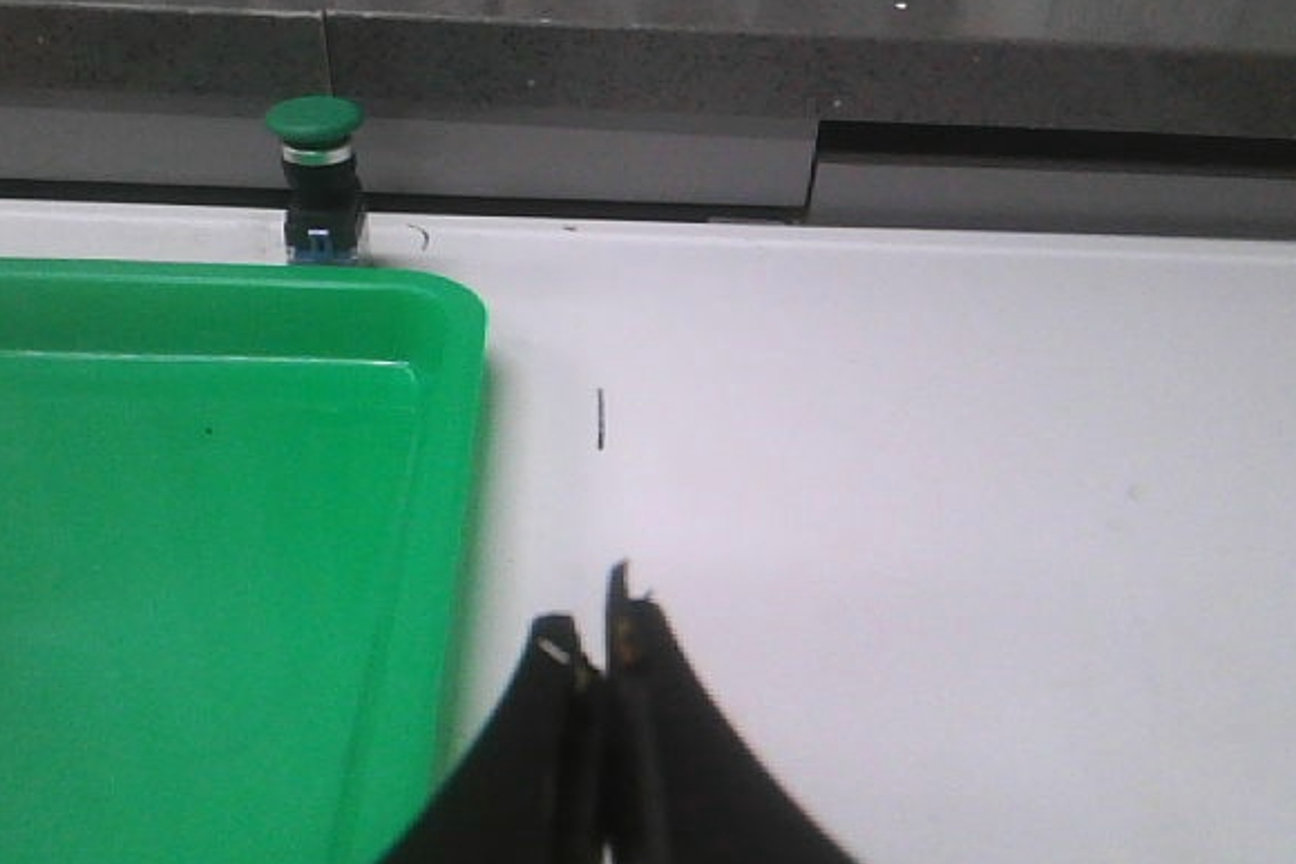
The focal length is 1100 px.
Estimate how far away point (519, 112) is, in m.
0.504
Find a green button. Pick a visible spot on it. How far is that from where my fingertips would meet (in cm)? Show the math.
Where the fingertips would meet: at (608, 695), depth ~ 11.7 cm
Green button: at (307, 119), depth ~ 43.1 cm
Forward = object depth - fingertip depth = 43.1 - 11.7 = 31.4 cm
Right of the fingertips ~ -11.0 cm
Down from the fingertips ~ -13.9 cm
Total distance = sqrt(forward**2 + right**2 + down**2) = sqrt(31.4**2 + (-11.0)**2 + (-13.9)**2) = 36.1 cm
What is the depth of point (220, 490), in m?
0.353
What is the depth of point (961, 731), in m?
0.289
